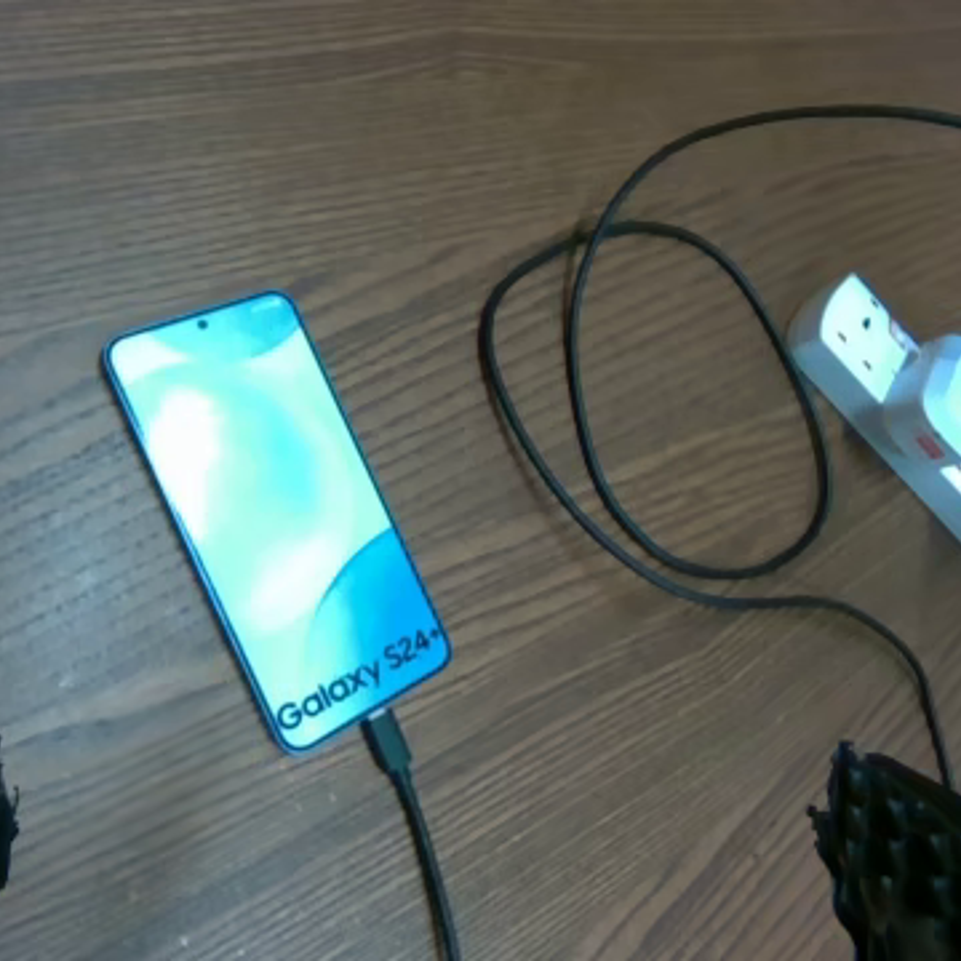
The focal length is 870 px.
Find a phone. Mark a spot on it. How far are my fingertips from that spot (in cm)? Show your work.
Where the fingertips would meet: at (415, 789), depth ≈ 9.5 cm
Phone: at (305, 569), depth ≈ 31.2 cm
Forward = object depth - fingertip depth = 31.2 - 9.5 = 21.7 cm
Right of the fingertips ≈ -4.1 cm
Down from the fingertips ≈ -0.2 cm
Total distance = √(forward² + right² + down²) = √(21.7² + (-4.1)² + (-0.2)²) = 22.1 cm
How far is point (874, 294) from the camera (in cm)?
48.3
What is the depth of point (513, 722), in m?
0.349
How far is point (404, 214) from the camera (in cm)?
37.5
